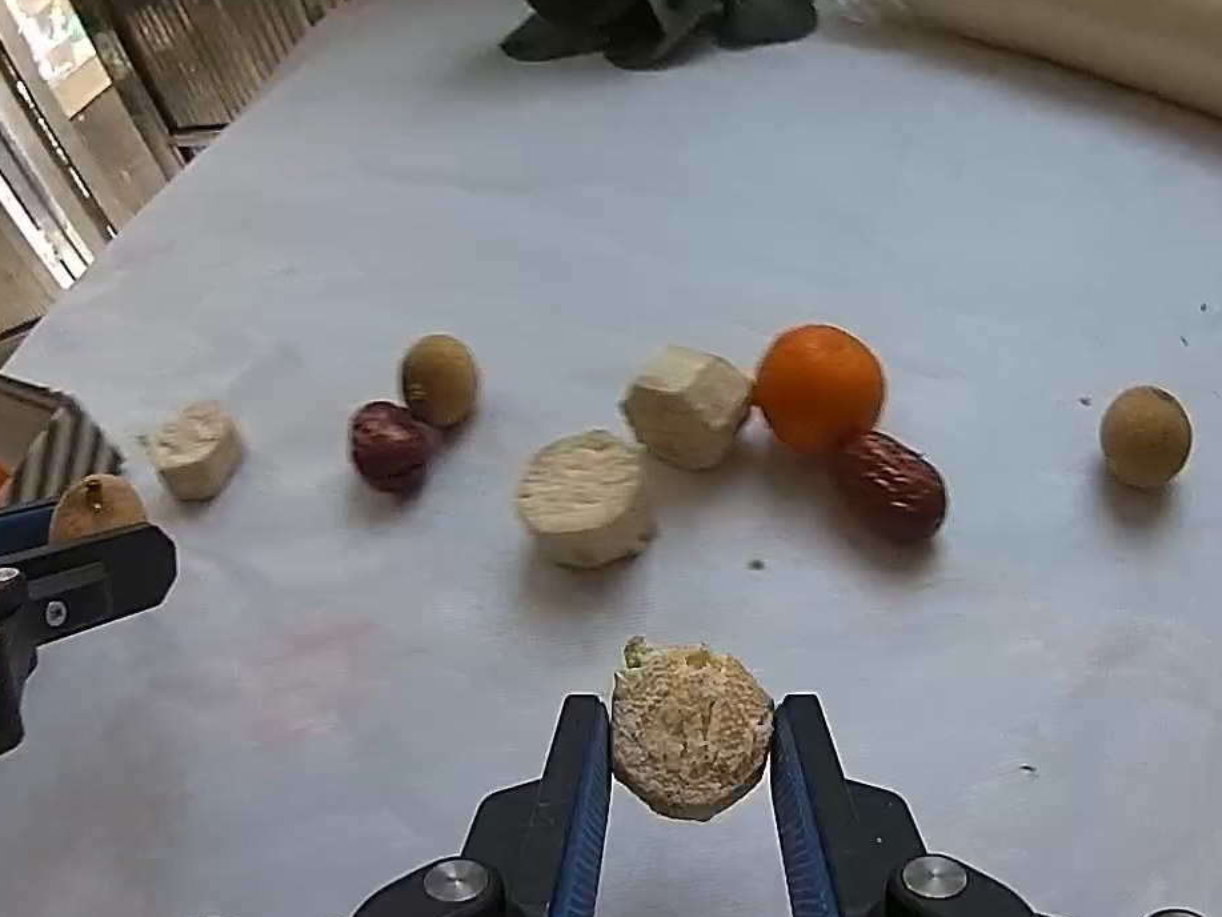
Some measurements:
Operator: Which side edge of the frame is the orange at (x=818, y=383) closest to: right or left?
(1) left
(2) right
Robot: 2
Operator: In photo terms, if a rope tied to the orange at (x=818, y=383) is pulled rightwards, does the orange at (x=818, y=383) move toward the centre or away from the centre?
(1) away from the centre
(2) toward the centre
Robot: 1
